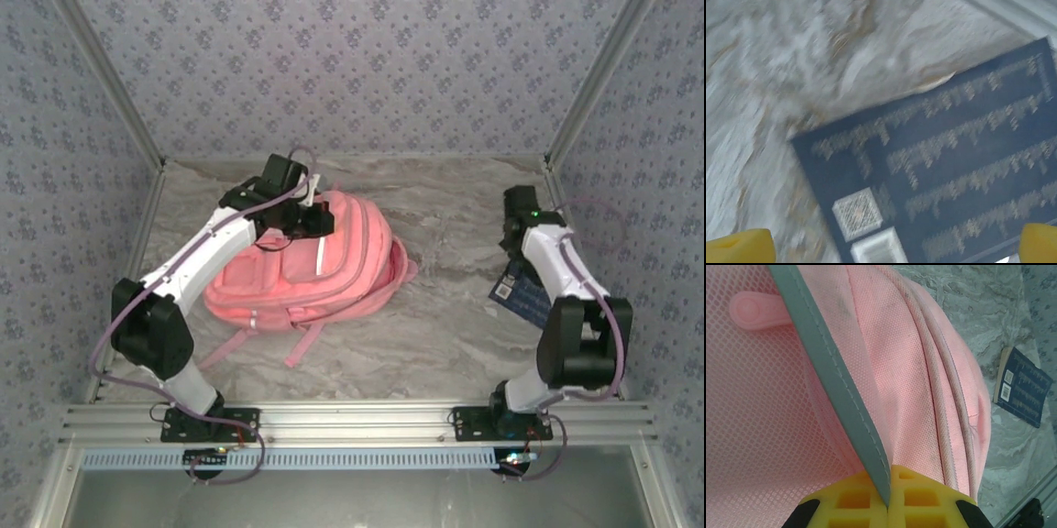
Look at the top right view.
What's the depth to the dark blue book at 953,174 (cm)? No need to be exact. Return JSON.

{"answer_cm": 20}

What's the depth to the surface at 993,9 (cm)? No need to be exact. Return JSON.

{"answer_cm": 22}

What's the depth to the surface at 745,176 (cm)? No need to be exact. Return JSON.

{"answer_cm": 21}

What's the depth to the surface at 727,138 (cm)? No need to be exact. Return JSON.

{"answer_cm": 21}

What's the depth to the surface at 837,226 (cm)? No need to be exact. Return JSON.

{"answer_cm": 19}

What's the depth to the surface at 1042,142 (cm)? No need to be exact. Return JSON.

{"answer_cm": 20}

